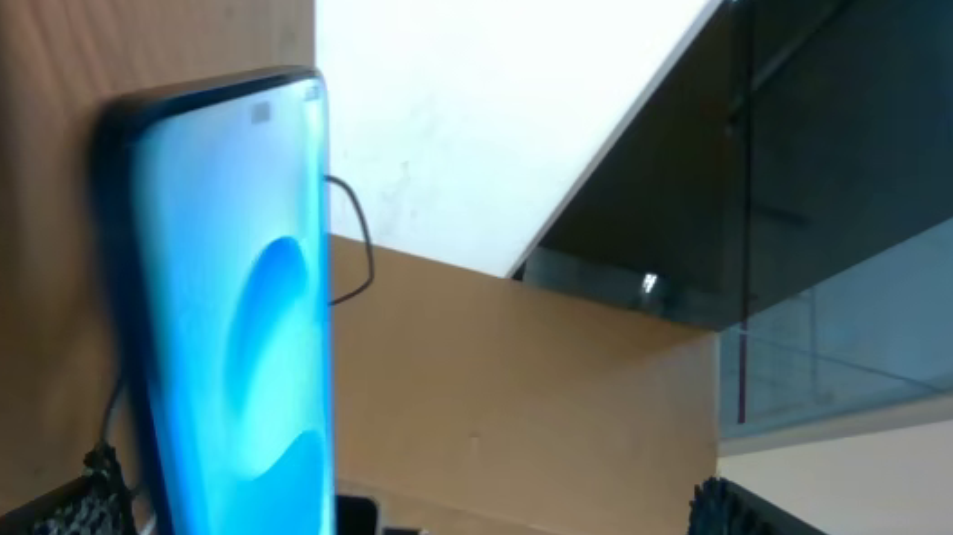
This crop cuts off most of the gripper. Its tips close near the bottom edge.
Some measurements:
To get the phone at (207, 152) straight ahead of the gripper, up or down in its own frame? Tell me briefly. It's up in the gripper's frame.
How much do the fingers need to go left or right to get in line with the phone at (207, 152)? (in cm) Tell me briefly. Something like 2.9 centimetres left.
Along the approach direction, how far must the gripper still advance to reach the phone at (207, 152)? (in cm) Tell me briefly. 1.5 centimetres forward.
